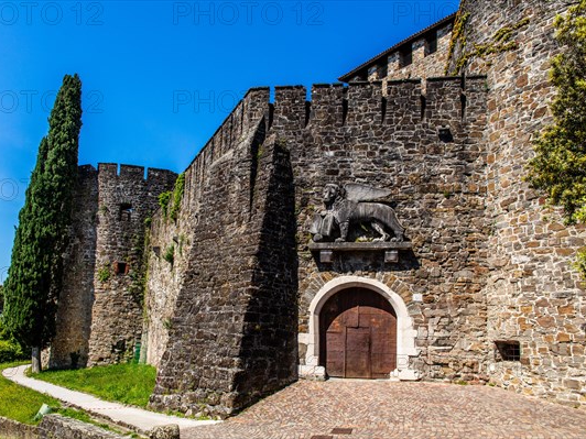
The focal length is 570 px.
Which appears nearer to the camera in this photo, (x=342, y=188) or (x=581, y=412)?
(x=581, y=412)

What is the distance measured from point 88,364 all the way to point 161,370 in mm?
12704

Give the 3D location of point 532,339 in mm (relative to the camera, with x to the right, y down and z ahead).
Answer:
(4746, 2380, 11393)

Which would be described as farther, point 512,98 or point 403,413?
point 512,98

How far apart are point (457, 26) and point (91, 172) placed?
56.7 ft

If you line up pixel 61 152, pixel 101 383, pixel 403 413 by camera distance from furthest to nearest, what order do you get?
pixel 61 152
pixel 101 383
pixel 403 413

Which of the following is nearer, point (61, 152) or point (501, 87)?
point (501, 87)

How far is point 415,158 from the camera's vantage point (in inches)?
535

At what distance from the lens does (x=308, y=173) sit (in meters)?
13.8

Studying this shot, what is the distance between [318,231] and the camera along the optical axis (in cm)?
1324

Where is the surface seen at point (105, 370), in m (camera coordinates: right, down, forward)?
(-7.24, 5.82, 21.80)

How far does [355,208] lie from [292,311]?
279 cm

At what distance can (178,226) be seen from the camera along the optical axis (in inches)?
803

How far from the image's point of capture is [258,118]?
569 inches

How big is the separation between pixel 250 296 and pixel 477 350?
5078 mm

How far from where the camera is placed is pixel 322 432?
30.2 feet

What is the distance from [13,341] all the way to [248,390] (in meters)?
22.0

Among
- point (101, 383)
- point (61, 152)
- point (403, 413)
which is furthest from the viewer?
point (61, 152)

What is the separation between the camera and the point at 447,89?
13.9 meters

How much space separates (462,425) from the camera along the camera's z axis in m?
9.18

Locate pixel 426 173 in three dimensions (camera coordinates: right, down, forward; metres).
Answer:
(3.15, -1.09, 13.48)

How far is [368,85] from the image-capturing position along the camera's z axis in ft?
46.4

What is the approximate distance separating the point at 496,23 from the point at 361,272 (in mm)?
6620
